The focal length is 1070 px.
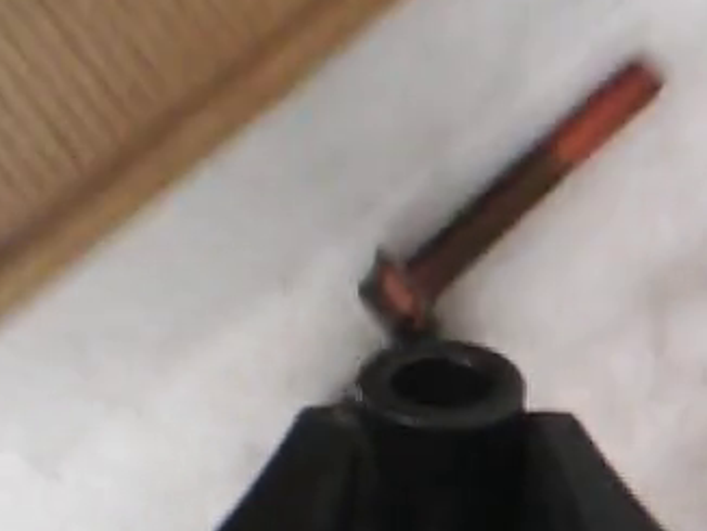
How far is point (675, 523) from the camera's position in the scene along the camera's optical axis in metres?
0.234

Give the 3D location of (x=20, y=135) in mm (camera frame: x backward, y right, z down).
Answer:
(-212, -65, -26)

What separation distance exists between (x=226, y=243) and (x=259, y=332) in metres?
0.020

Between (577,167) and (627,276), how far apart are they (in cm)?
2.6

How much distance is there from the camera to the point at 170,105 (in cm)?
21.2

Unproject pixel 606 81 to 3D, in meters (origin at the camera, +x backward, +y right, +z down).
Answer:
(-0.213, 0.051, -0.037)

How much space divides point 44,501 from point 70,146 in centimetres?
7.2

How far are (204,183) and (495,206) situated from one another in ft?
0.192

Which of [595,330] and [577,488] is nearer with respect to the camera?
[577,488]

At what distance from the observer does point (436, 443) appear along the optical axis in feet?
0.333

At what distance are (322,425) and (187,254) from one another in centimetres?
11.6

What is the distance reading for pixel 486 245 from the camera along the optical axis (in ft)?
0.702

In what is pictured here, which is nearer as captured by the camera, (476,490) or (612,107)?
(476,490)

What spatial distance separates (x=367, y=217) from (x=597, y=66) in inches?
2.25

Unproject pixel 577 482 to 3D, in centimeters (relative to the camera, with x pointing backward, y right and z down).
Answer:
(-9.6, 2.0, 1.9)

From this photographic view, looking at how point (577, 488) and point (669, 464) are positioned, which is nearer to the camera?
point (577, 488)

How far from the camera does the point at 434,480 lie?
0.103 metres

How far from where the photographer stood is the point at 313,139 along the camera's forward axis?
0.217 meters

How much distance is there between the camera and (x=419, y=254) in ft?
0.699

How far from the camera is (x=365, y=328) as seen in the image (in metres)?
0.224

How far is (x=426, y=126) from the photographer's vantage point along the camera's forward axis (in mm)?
217
